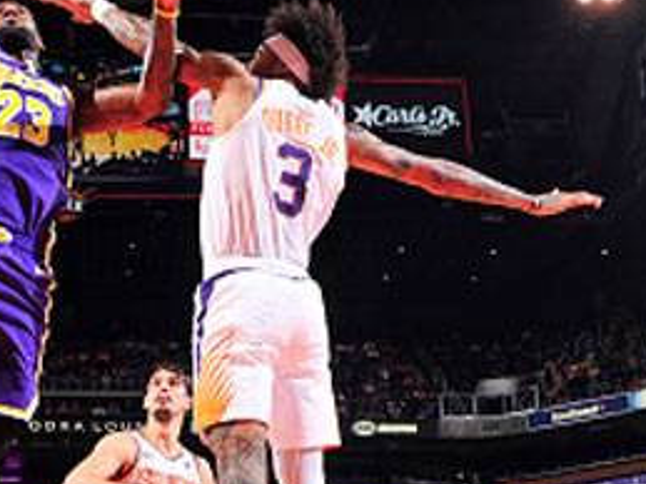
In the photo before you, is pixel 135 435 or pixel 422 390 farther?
pixel 422 390

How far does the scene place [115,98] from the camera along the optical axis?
5.49 m

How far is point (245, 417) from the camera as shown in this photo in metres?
5.06

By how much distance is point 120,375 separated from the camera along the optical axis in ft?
105

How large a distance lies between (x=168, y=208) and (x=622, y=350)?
11.3m

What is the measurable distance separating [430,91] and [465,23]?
10.9 feet

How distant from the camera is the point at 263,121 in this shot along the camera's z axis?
5.53m

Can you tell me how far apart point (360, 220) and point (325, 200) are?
23943 millimetres

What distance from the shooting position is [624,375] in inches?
1258

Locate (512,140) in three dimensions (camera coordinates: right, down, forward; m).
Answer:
(3.47, -1.86, 27.95)

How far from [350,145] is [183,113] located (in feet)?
56.8

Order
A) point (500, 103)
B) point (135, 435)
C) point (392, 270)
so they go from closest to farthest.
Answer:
point (135, 435) → point (500, 103) → point (392, 270)

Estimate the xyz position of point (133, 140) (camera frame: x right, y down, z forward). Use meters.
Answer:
(-2.92, -1.56, 22.65)

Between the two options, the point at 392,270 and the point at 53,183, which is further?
the point at 392,270

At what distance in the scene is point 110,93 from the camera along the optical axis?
551 cm

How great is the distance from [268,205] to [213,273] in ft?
1.06

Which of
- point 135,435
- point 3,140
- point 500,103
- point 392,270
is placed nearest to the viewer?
point 3,140

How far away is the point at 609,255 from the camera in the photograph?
108 ft

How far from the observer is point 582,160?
93.8 ft

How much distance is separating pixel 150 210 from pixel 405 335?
392 inches

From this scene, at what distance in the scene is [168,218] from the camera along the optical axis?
2893 cm

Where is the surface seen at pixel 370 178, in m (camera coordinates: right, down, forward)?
(0.87, -1.19, 28.05)

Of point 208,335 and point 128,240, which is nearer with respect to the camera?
point 208,335
